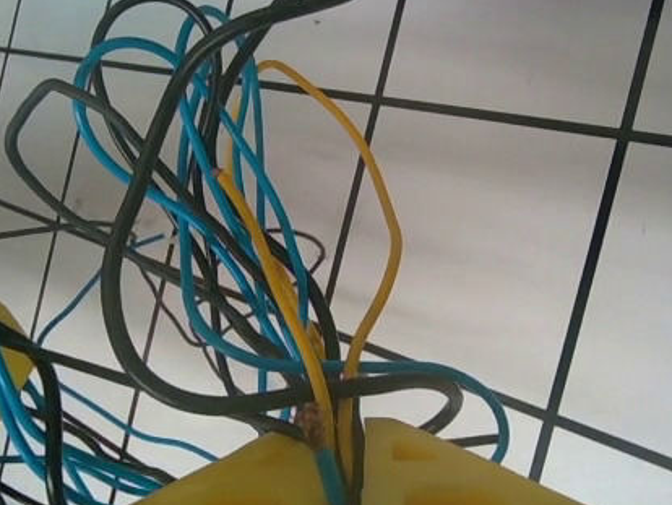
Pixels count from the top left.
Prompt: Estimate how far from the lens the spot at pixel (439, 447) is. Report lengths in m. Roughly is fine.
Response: 0.08 metres

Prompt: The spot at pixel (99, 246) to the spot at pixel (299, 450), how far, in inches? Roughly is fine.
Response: 12 inches

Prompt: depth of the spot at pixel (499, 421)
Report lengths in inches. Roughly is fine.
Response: 9 inches

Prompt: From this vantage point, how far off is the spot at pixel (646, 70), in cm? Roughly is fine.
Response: 21 centimetres

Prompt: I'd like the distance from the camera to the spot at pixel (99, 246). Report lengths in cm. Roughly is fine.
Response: 36 centimetres

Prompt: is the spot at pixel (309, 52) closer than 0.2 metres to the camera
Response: no

